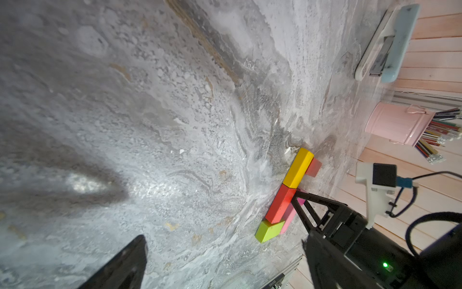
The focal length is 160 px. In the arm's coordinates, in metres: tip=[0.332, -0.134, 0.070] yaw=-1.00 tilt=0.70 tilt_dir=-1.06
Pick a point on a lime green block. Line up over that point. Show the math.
Lime green block: at (268, 230)
Where the gripper would land: (184, 188)
Error right in the image ~ 0.117 m
Error up in the image ~ -0.140 m
Image right, in the arm's axes = (cos(yaw), sin(yaw)) = (cos(-1.00), sin(-1.00)) = (0.540, -0.841)
Image up, in the arm's axes = (-sin(yaw), cos(yaw)) = (0.841, 0.540)
Move = error right * image right + error up * image up = 0.117 * (0.540, -0.841) + (-0.140) * (0.841, 0.540) = (-0.055, -0.174) m
Target = tip + move = (0.332, -0.134) + (-0.055, -0.174) = (0.277, -0.308) m
Length of the move = sqrt((-0.055)**2 + (-0.174)**2) = 0.182 m
Lined up before the move (within 0.02 m)? 0.182 >= 0.02, so no
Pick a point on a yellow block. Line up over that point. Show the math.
Yellow block: at (304, 158)
Where the gripper would land: (184, 188)
Error right in the image ~ 0.179 m
Error up in the image ~ -0.039 m (measured in the arm's xy plane; from this camera angle, the point appears above the landing spot)
Image right, in the arm's axes = (cos(yaw), sin(yaw)) = (cos(-1.00), sin(-1.00)) = (0.540, -0.841)
Image up, in the arm's axes = (-sin(yaw), cos(yaw)) = (0.841, 0.540)
Move = error right * image right + error up * image up = 0.179 * (0.540, -0.841) + (-0.039) * (0.841, 0.540) = (0.064, -0.172) m
Target = tip + move = (0.332, -0.134) + (0.064, -0.172) = (0.396, -0.306) m
Length of the move = sqrt(0.064**2 + (-0.172)**2) = 0.184 m
Lined up before the move (within 0.02 m)? 0.184 >= 0.02, so no
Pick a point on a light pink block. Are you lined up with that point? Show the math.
Light pink block: at (287, 217)
Where the gripper would land: (184, 188)
Error right in the image ~ 0.174 m
Error up in the image ~ -0.156 m
Image right, in the arm's axes = (cos(yaw), sin(yaw)) = (cos(-1.00), sin(-1.00)) = (0.540, -0.841)
Image up, in the arm's axes = (-sin(yaw), cos(yaw)) = (0.841, 0.540)
Move = error right * image right + error up * image up = 0.174 * (0.540, -0.841) + (-0.156) * (0.841, 0.540) = (-0.037, -0.231) m
Target = tip + move = (0.332, -0.134) + (-0.037, -0.231) = (0.295, -0.365) m
Length of the move = sqrt((-0.037)**2 + (-0.231)**2) = 0.234 m
Lined up (within 0.02 m)? 0.234 >= 0.02, so no
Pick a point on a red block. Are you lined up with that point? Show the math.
Red block: at (286, 193)
Where the gripper would land: (184, 188)
Error right in the image ~ 0.150 m
Error up in the image ~ -0.088 m
Image right, in the arm's axes = (cos(yaw), sin(yaw)) = (cos(-1.00), sin(-1.00)) = (0.540, -0.841)
Image up, in the arm's axes = (-sin(yaw), cos(yaw)) = (0.841, 0.540)
Move = error right * image right + error up * image up = 0.150 * (0.540, -0.841) + (-0.088) * (0.841, 0.540) = (0.007, -0.174) m
Target = tip + move = (0.332, -0.134) + (0.007, -0.174) = (0.339, -0.308) m
Length of the move = sqrt(0.007**2 + (-0.174)**2) = 0.174 m
Lined up (within 0.02 m)? 0.174 >= 0.02, so no
